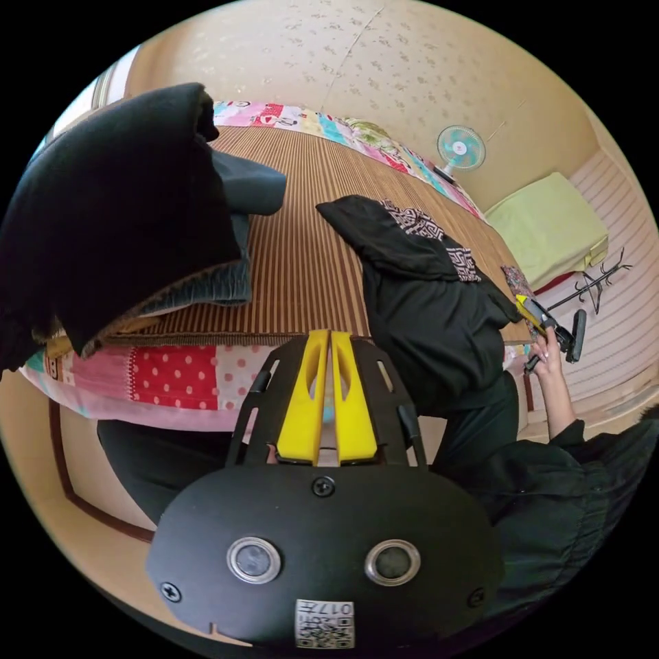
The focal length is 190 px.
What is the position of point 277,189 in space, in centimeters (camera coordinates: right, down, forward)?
(-6.4, -17.4, 18.7)

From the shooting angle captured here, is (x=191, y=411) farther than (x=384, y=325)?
No

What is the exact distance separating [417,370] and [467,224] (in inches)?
36.70

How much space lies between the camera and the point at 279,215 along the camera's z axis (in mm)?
295

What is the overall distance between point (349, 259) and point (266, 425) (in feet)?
0.989

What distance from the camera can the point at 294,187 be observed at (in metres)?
0.343

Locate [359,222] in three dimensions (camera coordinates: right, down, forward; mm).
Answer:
(55, -227, 346)

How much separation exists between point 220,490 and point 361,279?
312 mm

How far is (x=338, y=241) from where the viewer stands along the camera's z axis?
0.322 metres

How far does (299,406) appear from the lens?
7.7cm

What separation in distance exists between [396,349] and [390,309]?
6.5cm

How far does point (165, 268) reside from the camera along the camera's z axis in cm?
9.6

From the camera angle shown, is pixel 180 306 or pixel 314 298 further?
pixel 314 298

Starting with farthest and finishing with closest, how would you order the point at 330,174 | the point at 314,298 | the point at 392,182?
the point at 392,182, the point at 330,174, the point at 314,298

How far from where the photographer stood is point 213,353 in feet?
0.635

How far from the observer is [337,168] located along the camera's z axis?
45.3cm

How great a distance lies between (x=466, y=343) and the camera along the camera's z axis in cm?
33.8

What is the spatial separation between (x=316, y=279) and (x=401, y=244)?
0.227 metres

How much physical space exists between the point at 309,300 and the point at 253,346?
9.5cm

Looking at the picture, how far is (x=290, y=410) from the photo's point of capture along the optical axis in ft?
0.246

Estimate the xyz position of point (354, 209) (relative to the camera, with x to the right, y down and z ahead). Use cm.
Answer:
(4.8, -26.8, 35.9)

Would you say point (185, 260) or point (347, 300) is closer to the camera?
point (185, 260)

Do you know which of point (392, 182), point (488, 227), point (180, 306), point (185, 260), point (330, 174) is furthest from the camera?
point (488, 227)
